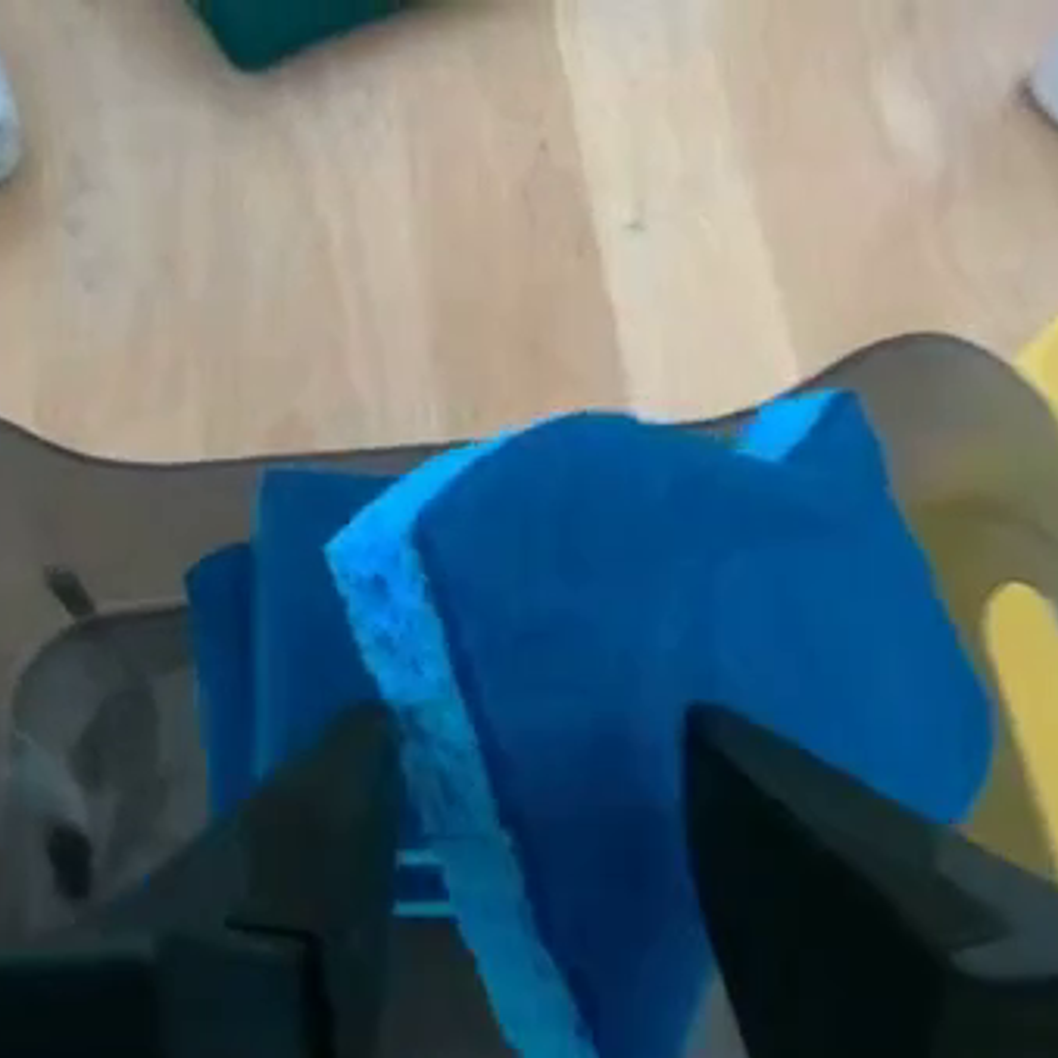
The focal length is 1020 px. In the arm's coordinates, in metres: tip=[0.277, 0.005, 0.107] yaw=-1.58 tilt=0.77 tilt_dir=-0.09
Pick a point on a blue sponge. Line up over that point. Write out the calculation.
Blue sponge: pixel (653, 734)
Going straight down, the gripper lands at: (550, 742)
Error right in the picture ≈ 0.010 m
Error up in the picture ≈ 0.000 m
Picture right, in the arm's axes = (cos(yaw), sin(yaw)) = (cos(-1.58), sin(-1.58)) = (-0.009, -1.000)
Picture up, in the arm's axes = (-sin(yaw), cos(yaw)) = (1.000, -0.009)
Move = error right × picture right + error up × picture up = 0.010 × (-0.009, -1.000) + 0.000 × (1.000, -0.009) = (0.000, -0.010) m
New position = tip + move = (0.277, 0.005) + (0.000, -0.010) = (0.277, -0.005) m
Length of the move = √(0.000² + (-0.010)²) = 0.010 m
Lined up to begin with (within 0.02 m)? 0.010 < 0.02, so yes
